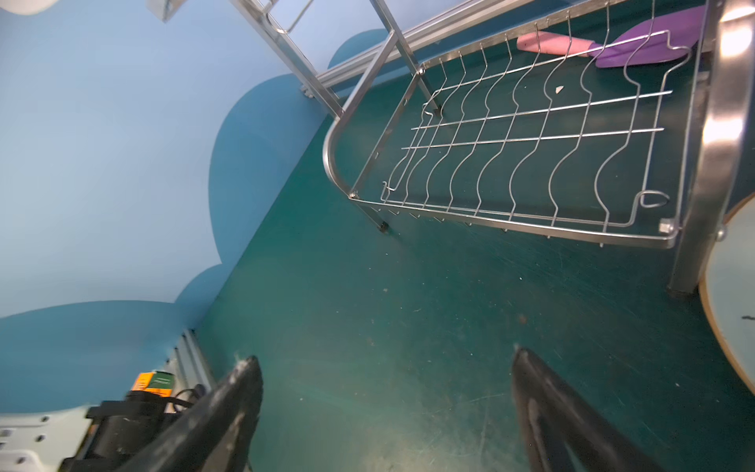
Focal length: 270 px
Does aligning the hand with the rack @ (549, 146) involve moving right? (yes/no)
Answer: Yes
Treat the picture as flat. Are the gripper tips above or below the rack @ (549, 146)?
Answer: In the picture, the gripper tips are below the rack @ (549, 146).
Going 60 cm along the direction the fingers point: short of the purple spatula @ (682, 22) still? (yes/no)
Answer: No
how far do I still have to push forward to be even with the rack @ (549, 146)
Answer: Along the tool axis, the rack @ (549, 146) sits beyond the tool tip by 247 mm.
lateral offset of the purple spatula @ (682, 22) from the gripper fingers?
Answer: The left/right gap between the gripper fingers and the purple spatula @ (682, 22) measures 304 mm right.
